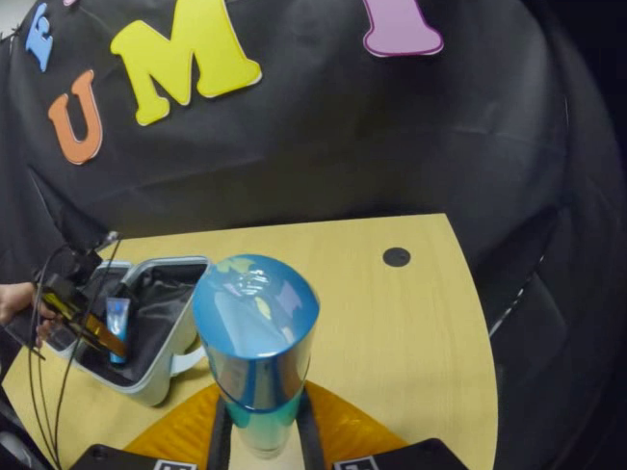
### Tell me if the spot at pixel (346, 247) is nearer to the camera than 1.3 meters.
Yes

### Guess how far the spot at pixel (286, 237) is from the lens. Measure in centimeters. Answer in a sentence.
The spot at pixel (286, 237) sits 74.3 centimeters from the camera.

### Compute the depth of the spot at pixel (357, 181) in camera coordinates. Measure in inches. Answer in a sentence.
The camera is separated from the spot at pixel (357, 181) by 28.2 inches.

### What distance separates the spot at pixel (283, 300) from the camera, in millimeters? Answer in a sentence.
The estimated depth of the spot at pixel (283, 300) from the camera is 77 millimeters.

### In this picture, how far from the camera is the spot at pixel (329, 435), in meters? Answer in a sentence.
The range from the camera to the spot at pixel (329, 435) is 0.087 meters.

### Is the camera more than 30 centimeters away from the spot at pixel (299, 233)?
Yes

